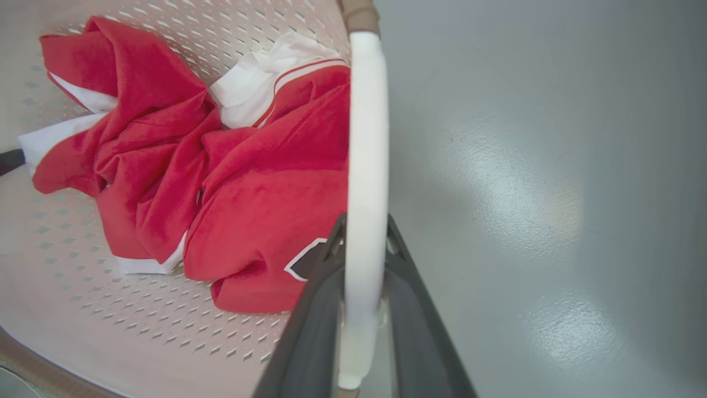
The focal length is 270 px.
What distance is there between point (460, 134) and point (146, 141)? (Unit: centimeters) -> I'd say 24.0 centimeters.
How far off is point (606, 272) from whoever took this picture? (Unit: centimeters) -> It's about 18.4 centimeters away.
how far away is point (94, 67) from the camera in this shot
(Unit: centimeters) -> Close to 17.2 centimeters.
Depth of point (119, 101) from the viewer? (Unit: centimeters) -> Close to 18.0 centimeters.
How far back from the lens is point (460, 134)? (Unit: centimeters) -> The camera is 19.6 centimeters from point (460, 134).
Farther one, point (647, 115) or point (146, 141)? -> It would be point (146, 141).
